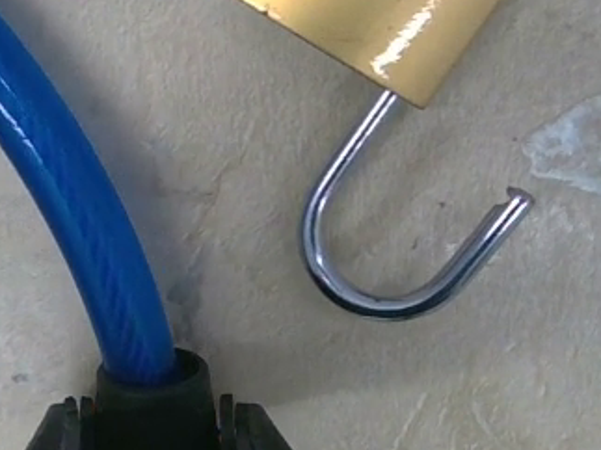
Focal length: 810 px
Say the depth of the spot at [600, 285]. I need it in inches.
That's 6.3 inches.
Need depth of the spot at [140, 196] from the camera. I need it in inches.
The spot at [140, 196] sits about 5.6 inches away.
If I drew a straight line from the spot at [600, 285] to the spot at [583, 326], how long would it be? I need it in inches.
It's about 0.3 inches.
